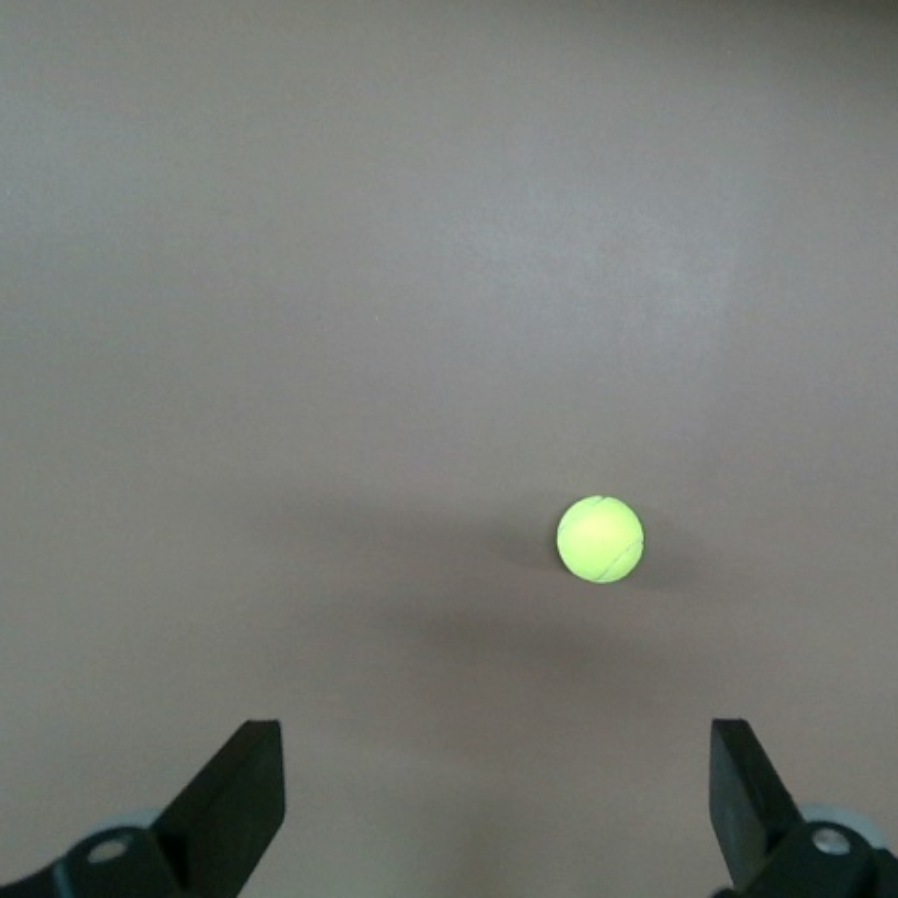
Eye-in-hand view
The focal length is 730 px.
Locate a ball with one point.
<599, 539>
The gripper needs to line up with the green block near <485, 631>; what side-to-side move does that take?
can't see any green block
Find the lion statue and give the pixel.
no lion statue visible
